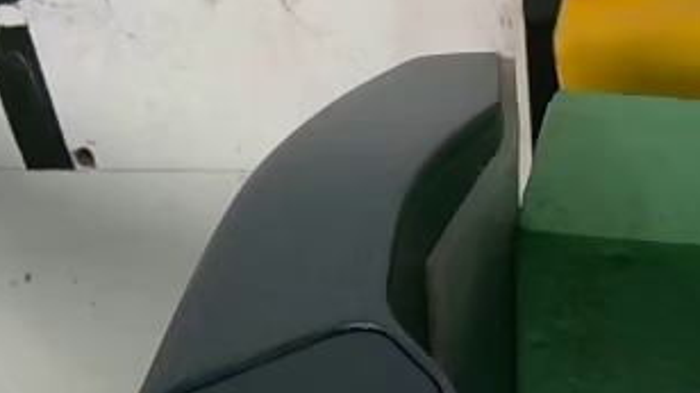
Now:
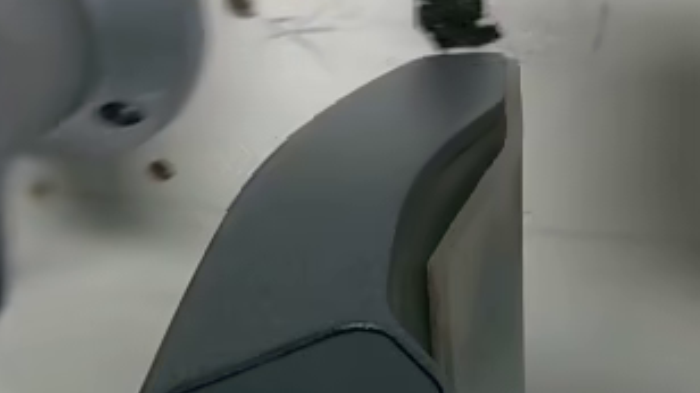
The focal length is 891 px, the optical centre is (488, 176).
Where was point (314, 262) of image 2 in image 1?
on the gripper
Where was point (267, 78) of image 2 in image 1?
out of view
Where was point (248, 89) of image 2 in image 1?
out of view
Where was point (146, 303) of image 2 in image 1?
out of view
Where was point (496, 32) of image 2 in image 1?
out of view
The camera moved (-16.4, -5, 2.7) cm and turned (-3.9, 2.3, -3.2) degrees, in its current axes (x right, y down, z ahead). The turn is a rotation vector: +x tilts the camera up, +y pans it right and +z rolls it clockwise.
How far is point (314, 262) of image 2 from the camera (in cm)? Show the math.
Match in image 1: it moves with the camera, so can't triangulate
Depth by eye ≈ 8.4 cm
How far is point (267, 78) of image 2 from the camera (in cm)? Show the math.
Match in image 1: out of view, so can't triangulate
Depth by eye ≈ 27.3 cm
